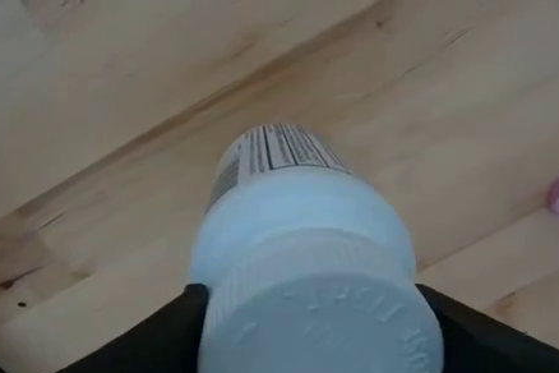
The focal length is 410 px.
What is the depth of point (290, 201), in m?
0.102
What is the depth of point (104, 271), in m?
0.211
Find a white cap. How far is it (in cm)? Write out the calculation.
Pixel: (320, 355)
Opposite edges: (201, 344), (442, 344)
Apparent size = 442 - 201 = 241 px
True size ≈ 4.7 cm
Distance from the camera = focal length × true size / apparent size = 410 × 4.7 / 241 = 8.0 cm
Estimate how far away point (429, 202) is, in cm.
21.7
